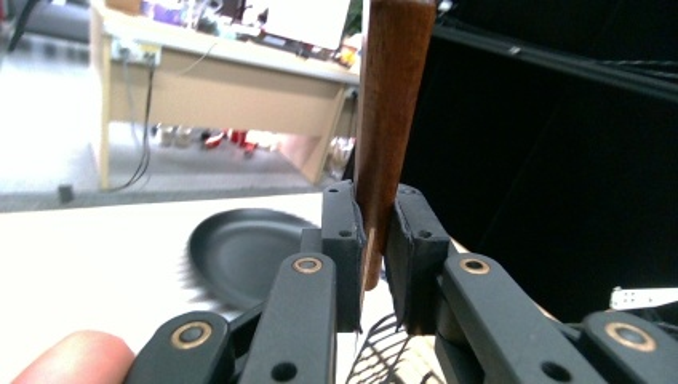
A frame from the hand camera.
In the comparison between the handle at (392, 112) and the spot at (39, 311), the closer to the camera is the handle at (392, 112).
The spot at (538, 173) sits 109.5 centimetres from the camera.
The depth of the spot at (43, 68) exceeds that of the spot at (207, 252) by 211.9 centimetres.
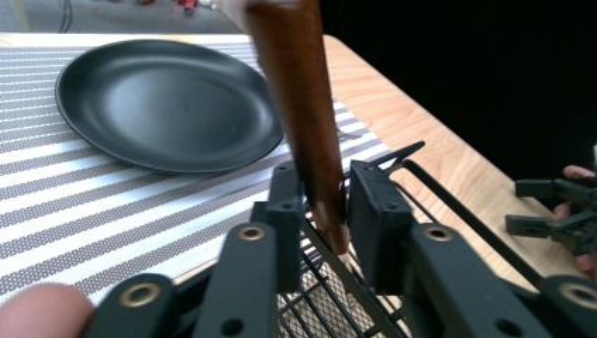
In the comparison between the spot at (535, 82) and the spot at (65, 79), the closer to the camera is the spot at (65, 79).
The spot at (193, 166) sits 26.3 centimetres from the camera.
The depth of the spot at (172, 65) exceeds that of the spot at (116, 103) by 6.4 centimetres.
